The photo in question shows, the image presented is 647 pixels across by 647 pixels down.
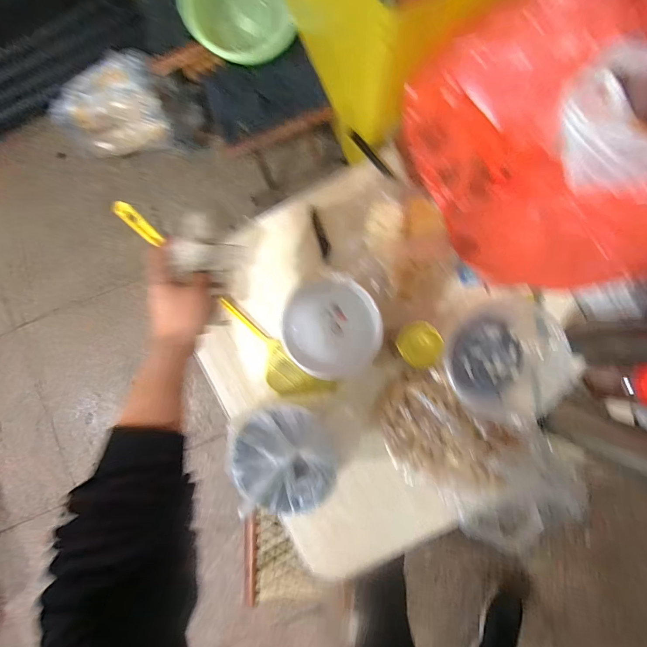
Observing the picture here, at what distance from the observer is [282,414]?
43.2 centimetres

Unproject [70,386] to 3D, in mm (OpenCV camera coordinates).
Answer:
(-869, 215, 1169)

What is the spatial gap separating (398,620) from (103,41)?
178.1 centimetres

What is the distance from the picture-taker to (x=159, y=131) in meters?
0.986

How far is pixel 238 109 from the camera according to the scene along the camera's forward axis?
852 millimetres

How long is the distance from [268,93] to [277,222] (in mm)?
475

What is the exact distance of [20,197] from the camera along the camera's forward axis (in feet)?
3.802

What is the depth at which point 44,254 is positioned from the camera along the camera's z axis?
3.904 feet

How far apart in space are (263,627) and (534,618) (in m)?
0.829

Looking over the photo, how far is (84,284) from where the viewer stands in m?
1.170

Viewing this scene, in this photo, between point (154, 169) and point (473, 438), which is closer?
point (473, 438)

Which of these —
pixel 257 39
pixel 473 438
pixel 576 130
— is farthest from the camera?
pixel 257 39

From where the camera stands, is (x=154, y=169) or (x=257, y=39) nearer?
(x=257, y=39)

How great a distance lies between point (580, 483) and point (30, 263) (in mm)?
1609

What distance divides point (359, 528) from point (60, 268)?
1.260 m

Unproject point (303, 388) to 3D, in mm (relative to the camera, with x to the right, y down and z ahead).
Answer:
(-34, 109, 569)

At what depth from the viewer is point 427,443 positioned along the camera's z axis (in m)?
0.545

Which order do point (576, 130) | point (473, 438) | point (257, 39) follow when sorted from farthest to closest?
point (257, 39) → point (473, 438) → point (576, 130)

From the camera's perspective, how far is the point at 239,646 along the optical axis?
1.077 m

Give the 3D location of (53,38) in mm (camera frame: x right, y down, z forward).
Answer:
(-840, -887, 1061)

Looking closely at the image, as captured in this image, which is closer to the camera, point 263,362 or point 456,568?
point 263,362

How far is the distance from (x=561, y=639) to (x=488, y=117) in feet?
4.700

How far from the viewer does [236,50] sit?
78.2 centimetres
